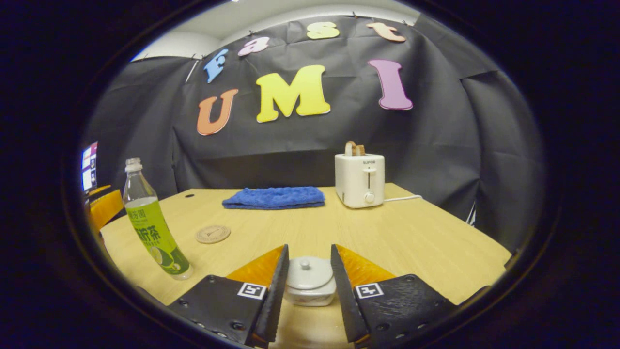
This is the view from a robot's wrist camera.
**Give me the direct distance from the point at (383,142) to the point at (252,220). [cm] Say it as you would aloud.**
sixty centimetres

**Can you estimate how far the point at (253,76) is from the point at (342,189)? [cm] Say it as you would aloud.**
eighty-one centimetres

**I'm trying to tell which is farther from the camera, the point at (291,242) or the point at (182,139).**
the point at (182,139)

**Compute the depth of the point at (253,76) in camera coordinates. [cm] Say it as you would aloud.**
sixty-five centimetres

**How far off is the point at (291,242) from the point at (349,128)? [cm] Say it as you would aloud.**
fifty-four centimetres

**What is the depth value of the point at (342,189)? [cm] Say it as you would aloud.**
forty-eight centimetres

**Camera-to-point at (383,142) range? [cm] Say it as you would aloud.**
sixty-one centimetres

